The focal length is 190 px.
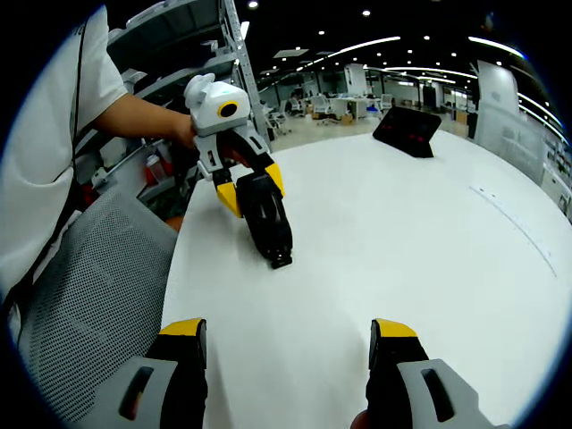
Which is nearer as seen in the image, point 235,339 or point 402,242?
point 235,339

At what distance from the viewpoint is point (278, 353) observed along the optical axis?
13.4cm

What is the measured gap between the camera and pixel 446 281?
5.48 inches

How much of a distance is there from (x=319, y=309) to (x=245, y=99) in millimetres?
255

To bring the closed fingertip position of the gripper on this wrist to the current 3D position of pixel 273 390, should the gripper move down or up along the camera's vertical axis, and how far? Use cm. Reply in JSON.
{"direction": "down", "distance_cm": 6.6}

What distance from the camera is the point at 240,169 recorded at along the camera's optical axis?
0.532 metres

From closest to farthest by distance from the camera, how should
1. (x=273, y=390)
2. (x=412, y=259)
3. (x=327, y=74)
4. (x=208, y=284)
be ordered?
(x=273, y=390) → (x=412, y=259) → (x=208, y=284) → (x=327, y=74)

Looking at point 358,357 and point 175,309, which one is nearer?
point 358,357

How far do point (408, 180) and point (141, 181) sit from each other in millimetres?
1419

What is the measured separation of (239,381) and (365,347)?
109 mm

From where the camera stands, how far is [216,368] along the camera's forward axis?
0.126 m

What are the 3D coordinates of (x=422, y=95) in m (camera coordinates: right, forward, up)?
(4.060, 3.591, 4.027)

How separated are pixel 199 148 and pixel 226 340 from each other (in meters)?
0.236

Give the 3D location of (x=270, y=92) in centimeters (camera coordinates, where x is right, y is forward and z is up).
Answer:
(-57.1, 475.8, 417.2)

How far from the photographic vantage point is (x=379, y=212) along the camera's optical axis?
0.809 feet

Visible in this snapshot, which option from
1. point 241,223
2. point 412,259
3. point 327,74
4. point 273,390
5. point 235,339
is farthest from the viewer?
point 327,74

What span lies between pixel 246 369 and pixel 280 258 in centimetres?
12.3

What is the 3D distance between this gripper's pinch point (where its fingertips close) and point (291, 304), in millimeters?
48

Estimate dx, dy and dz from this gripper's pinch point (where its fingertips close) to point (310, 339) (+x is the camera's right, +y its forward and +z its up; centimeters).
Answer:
(1.4, 1.4, -3.3)

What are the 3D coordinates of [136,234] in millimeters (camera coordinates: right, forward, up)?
(-254, 240, -12)

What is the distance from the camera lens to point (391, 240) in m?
0.202

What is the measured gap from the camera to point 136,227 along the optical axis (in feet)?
0.804

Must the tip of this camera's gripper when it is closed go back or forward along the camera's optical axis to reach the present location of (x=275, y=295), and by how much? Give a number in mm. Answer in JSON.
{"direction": "forward", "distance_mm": 58}

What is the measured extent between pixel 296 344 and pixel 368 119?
505.6 centimetres

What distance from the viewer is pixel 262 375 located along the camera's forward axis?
0.389 feet

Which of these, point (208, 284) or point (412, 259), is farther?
point (208, 284)

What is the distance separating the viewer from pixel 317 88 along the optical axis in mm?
4805
